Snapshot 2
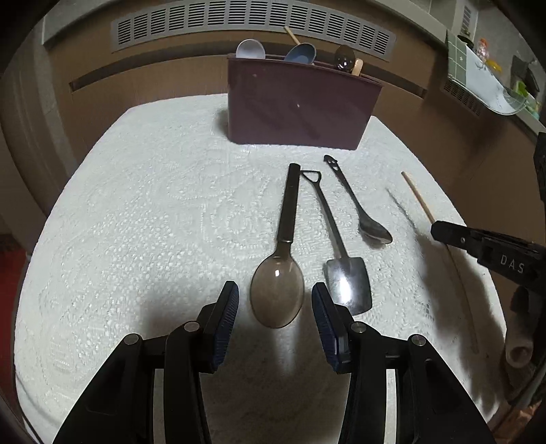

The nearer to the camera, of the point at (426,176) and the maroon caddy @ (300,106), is the maroon caddy @ (300,106).
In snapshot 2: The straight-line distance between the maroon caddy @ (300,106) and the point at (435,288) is 0.234 metres.
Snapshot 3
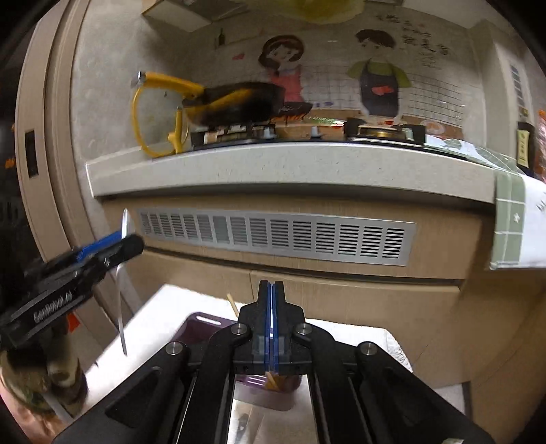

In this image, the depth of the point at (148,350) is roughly 0.329 metres.
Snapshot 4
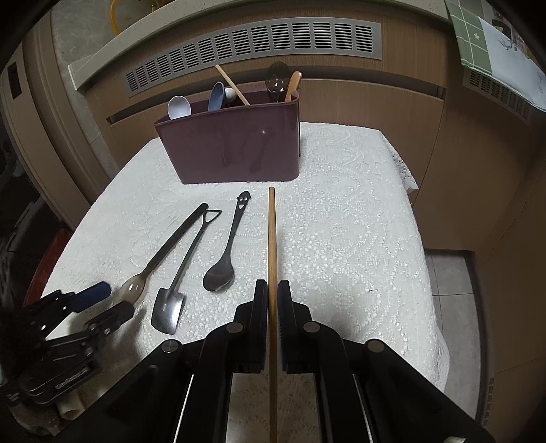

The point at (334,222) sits 0.215 metres from the camera.
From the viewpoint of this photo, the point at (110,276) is 0.201 metres away.
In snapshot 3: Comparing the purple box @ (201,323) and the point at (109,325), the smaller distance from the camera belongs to the purple box @ (201,323).
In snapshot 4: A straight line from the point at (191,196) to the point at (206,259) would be 0.115 metres long.
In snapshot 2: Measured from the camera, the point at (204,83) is 0.331 metres away.
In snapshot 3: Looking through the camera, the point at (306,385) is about 0.274 metres away.
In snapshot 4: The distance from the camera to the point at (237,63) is 0.314 metres.
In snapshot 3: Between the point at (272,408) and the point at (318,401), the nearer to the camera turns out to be the point at (318,401).
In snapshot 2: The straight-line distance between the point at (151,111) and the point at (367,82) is 0.359 metres.
